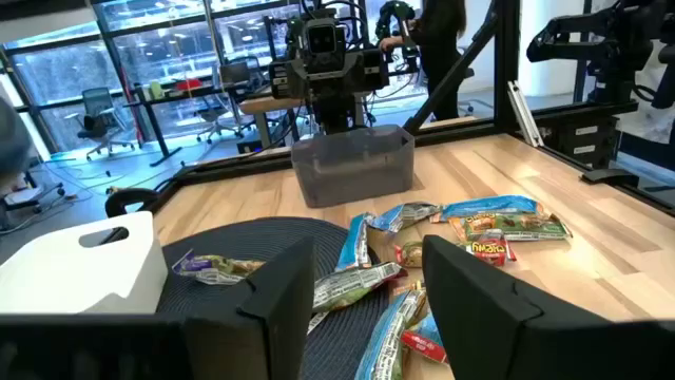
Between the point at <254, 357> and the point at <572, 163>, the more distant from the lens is the point at <572, 163>.
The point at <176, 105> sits 424.8 centimetres from the camera.
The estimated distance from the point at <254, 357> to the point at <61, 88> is 550.3 centimetres.
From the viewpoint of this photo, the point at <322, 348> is 29.1 centimetres away.
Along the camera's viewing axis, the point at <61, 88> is 416.2 centimetres out.
